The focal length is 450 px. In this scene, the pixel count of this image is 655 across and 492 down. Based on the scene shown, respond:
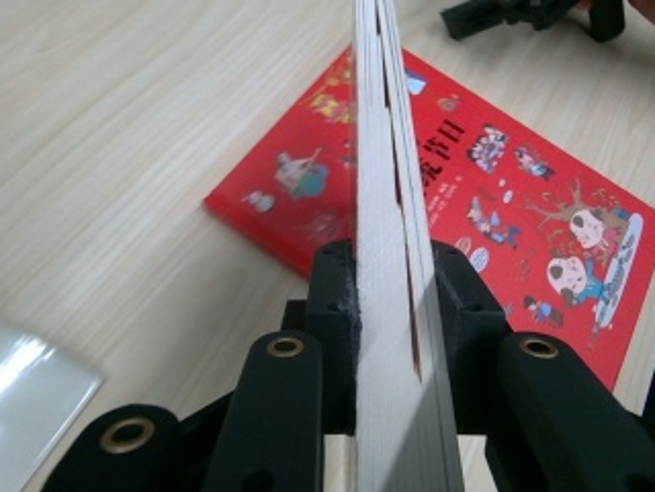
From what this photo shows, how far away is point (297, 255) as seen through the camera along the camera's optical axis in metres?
0.24

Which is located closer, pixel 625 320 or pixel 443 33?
pixel 625 320

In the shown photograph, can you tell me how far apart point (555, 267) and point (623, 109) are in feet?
0.54

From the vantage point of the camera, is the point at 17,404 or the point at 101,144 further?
the point at 101,144

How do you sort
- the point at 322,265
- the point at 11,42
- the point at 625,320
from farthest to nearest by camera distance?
the point at 11,42, the point at 625,320, the point at 322,265

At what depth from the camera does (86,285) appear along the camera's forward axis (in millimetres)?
231

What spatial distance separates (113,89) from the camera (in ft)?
0.90

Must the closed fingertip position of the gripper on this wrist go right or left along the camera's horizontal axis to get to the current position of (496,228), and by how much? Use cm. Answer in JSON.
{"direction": "right", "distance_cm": 8.7}

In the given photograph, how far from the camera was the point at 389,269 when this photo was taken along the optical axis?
0.09 m

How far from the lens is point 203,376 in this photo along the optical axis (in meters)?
0.22

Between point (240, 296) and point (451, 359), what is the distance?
0.18 m

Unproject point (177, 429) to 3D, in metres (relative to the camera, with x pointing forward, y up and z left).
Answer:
(0.061, -0.025, 0.020)

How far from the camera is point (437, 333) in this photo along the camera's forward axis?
0.265 ft

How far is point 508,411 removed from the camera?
0.07 meters

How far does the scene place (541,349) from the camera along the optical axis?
71 millimetres

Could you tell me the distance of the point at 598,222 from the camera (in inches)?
10.83

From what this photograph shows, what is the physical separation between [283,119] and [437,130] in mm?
98

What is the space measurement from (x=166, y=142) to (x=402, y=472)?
247mm

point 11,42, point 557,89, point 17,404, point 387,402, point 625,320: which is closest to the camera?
point 387,402

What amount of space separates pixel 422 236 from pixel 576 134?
28.5 centimetres

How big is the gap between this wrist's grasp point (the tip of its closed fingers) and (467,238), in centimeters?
16.1

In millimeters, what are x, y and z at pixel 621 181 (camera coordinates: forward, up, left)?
(305, 46, -209)

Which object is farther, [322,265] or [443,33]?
[443,33]

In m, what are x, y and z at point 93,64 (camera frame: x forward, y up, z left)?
(0.279, 0.112, 0.145)

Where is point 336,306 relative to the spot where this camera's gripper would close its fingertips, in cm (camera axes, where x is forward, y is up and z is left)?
(-3.5, -0.3, 1.3)

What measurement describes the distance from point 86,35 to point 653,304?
15.70 inches

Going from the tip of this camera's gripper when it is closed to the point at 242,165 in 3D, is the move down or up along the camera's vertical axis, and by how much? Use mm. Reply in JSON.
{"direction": "up", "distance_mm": 54}
